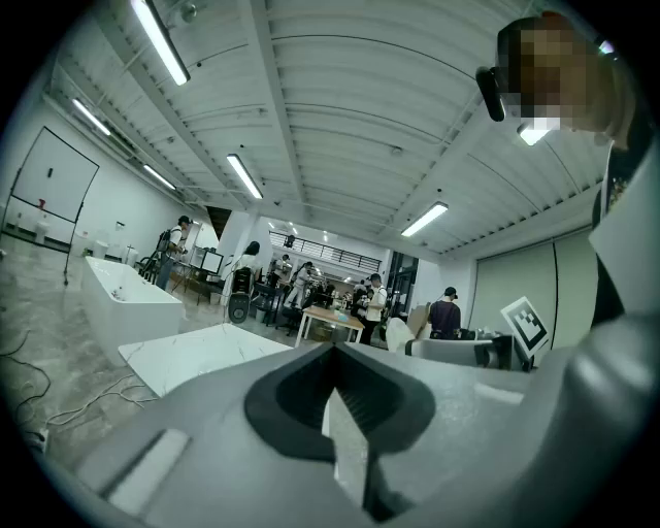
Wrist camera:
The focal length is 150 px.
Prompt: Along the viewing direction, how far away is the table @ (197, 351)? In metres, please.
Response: 0.471m.

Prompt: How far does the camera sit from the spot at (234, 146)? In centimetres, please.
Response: I'd say 196.8cm.

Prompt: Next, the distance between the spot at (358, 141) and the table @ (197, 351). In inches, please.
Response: Close to 91.9in.

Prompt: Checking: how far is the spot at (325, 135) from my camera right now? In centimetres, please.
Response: The spot at (325, 135) sits about 159.8cm away.

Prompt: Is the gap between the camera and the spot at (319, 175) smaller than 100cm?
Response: No

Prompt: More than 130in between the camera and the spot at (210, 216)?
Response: Yes

